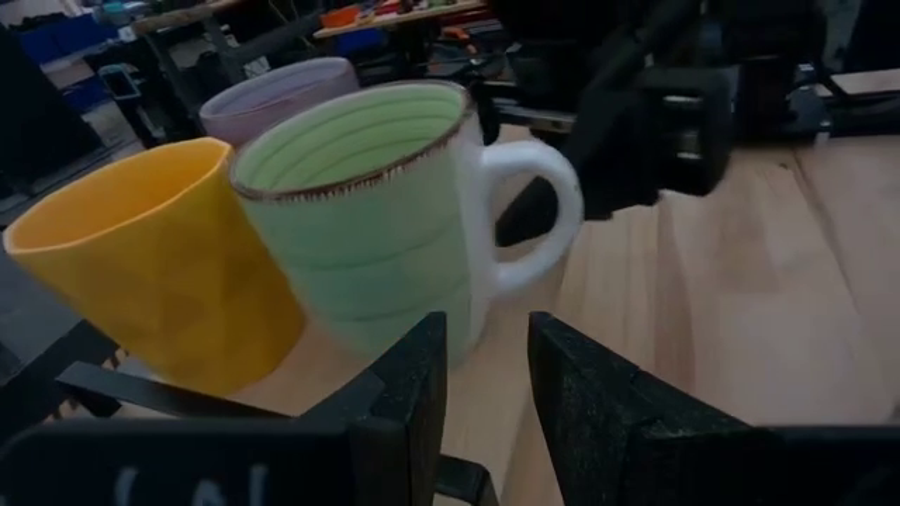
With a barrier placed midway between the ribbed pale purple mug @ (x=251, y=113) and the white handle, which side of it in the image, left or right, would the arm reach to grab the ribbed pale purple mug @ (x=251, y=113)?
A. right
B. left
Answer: B.
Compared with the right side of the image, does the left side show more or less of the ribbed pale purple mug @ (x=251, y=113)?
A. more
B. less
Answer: A.
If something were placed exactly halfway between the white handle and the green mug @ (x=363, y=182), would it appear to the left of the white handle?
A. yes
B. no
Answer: A.
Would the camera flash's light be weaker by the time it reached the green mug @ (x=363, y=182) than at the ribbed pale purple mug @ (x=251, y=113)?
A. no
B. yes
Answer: A.
